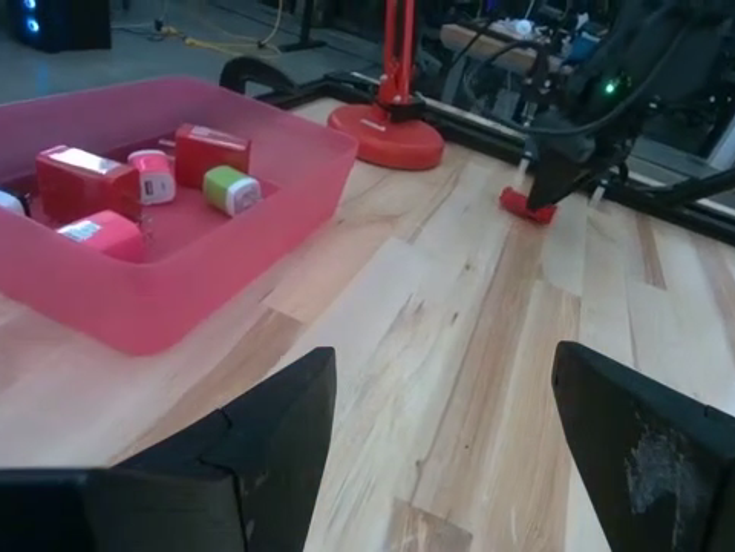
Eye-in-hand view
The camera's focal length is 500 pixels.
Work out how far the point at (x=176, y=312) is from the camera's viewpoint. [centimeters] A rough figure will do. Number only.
27

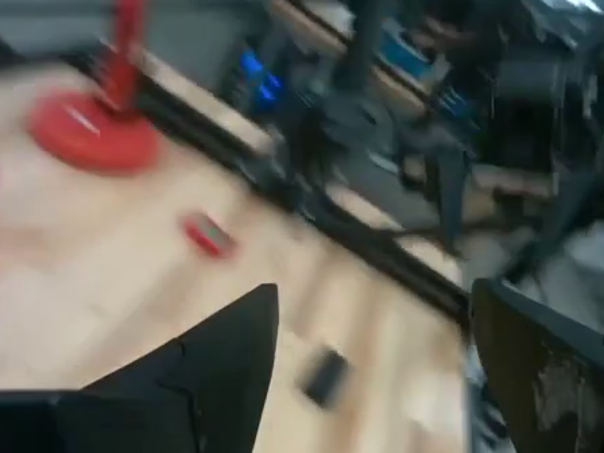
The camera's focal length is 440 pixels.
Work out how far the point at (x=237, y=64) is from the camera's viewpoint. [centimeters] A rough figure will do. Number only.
267

